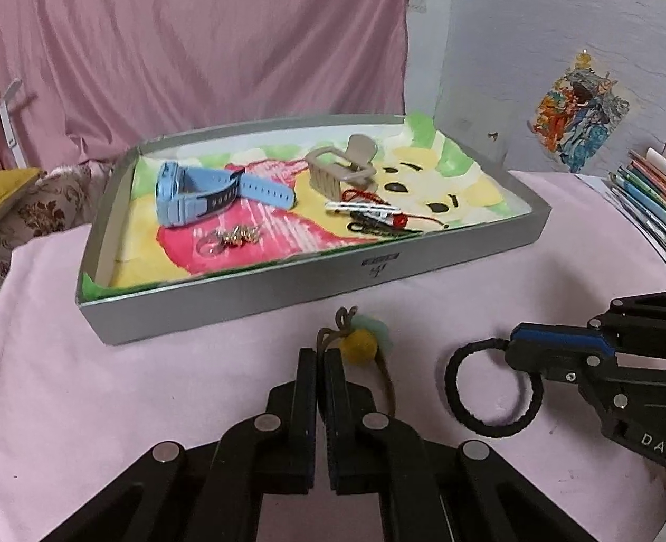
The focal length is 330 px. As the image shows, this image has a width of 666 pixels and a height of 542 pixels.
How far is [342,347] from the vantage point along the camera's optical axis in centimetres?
15.3

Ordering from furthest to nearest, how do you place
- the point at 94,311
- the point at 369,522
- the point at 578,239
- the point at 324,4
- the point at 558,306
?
1. the point at 324,4
2. the point at 578,239
3. the point at 558,306
4. the point at 94,311
5. the point at 369,522

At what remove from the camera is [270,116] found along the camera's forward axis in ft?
3.535

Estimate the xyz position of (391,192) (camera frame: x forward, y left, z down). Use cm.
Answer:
(28.1, -5.2, -7.0)

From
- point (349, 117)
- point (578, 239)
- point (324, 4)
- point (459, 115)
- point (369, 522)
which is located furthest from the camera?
point (459, 115)

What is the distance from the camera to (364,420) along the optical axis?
0.077 m

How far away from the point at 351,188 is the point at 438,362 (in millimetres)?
144

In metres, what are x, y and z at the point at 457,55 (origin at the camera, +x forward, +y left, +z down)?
(1.038, -0.518, -0.875)

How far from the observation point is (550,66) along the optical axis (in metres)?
0.684

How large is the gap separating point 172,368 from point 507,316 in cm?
20.4

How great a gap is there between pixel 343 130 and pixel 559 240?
0.276 m

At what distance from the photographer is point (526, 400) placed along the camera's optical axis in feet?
0.488

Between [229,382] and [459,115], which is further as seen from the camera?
[459,115]

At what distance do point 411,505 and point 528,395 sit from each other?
142 millimetres

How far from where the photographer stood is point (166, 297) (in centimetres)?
13.8

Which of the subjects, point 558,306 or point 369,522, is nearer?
point 369,522

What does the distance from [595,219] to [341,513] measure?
1.394 ft

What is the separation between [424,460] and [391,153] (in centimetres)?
34.7

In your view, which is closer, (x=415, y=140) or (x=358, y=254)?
(x=358, y=254)

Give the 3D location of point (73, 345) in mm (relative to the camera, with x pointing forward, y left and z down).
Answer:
(145, 155, 44)

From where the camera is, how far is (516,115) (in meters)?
0.898

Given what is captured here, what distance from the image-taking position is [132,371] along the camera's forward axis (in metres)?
0.141

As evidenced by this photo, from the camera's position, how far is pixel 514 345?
5.50 inches
